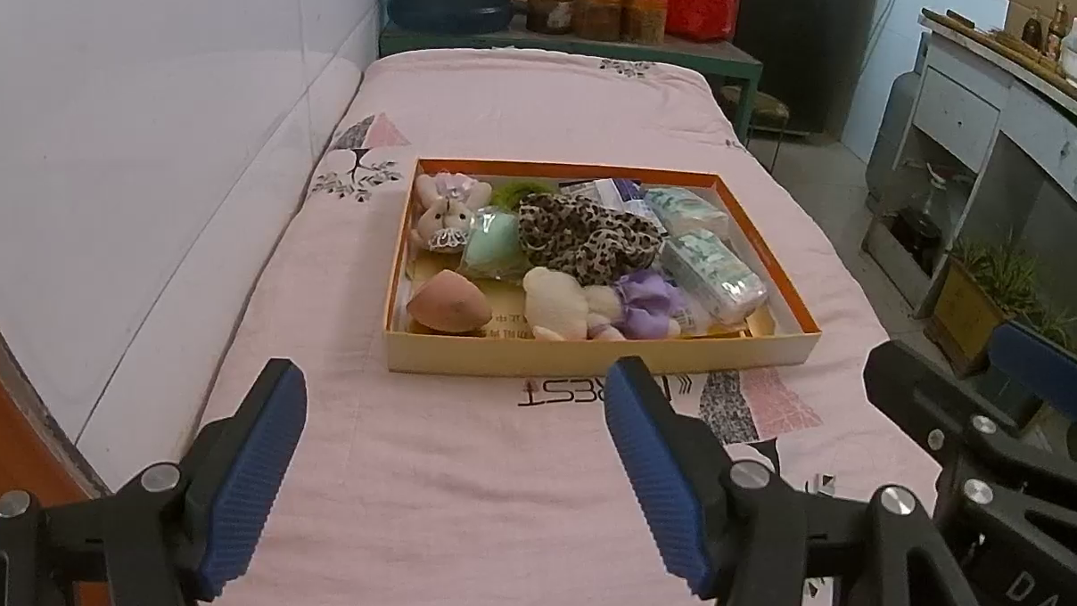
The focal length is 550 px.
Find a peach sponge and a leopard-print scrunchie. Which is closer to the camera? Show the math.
Peach sponge: pixel (448, 306), depth ≈ 33.8 cm
Leopard-print scrunchie: pixel (586, 230), depth ≈ 38.0 cm
Comparison: 33.8 < 38.0
Answer: peach sponge
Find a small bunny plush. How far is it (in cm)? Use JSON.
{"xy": [448, 217], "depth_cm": 41.7}
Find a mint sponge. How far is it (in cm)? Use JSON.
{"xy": [497, 243], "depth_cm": 39.0}
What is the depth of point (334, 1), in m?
0.647
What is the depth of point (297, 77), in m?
0.525
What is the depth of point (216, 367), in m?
0.340
